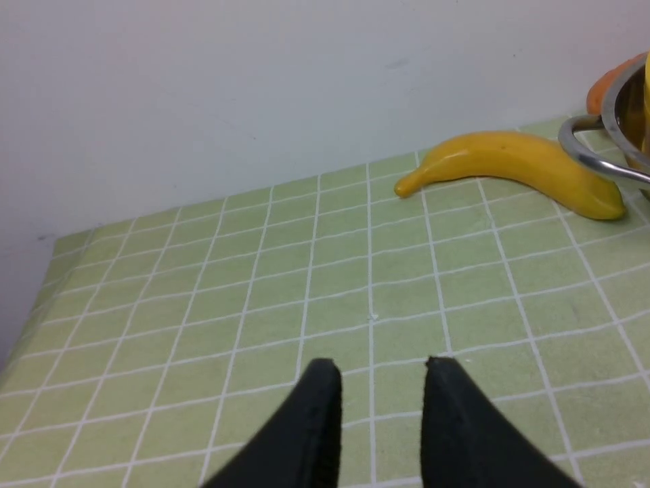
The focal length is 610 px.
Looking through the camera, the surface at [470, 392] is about 10cm away.
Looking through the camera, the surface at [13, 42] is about 52cm away.
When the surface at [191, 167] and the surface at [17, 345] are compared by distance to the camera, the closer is the surface at [17, 345].
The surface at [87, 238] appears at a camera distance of 60cm.
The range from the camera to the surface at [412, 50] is 51cm.
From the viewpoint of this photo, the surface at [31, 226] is 62cm away.
